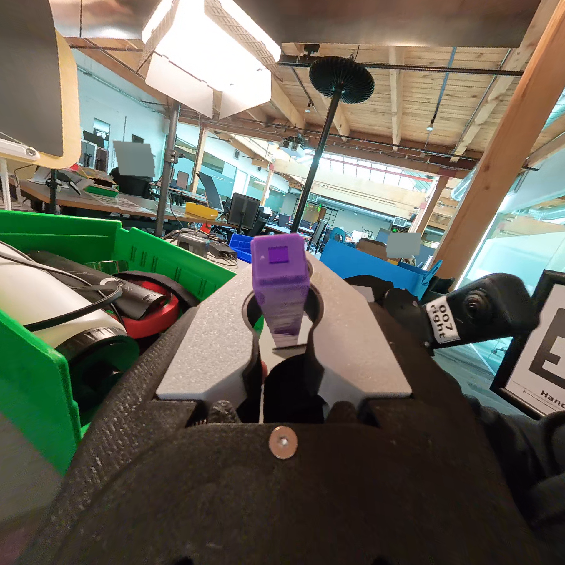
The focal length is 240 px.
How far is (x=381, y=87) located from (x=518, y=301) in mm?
5028

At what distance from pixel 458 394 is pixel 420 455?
0.078 feet

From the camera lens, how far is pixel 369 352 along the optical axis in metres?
0.07

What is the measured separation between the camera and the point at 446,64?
9.889 feet

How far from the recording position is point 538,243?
3.32 meters

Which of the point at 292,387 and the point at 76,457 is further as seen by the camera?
the point at 292,387

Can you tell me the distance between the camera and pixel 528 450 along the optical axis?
28.5 centimetres

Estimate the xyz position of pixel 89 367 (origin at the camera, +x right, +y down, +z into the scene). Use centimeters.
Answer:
(-13.8, 6.0, 16.9)

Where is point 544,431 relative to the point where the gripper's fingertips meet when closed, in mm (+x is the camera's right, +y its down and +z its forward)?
(331, 205, 148)

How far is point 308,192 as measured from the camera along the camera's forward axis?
159.5cm

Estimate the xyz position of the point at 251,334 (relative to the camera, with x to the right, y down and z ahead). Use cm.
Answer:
(-1.1, 1.8, 8.1)

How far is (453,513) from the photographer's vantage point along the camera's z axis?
0.134 feet

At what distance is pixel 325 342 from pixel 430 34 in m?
2.50

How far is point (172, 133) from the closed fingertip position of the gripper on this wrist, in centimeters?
74.3

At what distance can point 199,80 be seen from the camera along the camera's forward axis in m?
0.65

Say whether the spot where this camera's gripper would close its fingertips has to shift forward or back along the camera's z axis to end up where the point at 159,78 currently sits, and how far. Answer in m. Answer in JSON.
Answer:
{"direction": "forward", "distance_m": 0.441}

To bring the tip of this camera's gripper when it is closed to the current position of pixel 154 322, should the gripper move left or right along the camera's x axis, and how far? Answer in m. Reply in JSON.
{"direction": "left", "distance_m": 0.147}

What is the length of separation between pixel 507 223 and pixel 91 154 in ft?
21.67

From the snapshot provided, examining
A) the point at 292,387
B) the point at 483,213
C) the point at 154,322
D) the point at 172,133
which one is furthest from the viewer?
the point at 483,213

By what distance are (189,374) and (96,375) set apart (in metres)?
0.16

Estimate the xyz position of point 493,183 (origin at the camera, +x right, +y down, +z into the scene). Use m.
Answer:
(1.211, -0.570, 1.363)

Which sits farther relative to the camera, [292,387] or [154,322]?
[154,322]

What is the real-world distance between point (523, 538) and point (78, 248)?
0.46 metres

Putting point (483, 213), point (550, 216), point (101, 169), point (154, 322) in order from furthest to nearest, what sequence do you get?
point (550, 216) > point (101, 169) > point (483, 213) > point (154, 322)

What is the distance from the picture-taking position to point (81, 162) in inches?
116.18

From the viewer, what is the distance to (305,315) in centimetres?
44.1
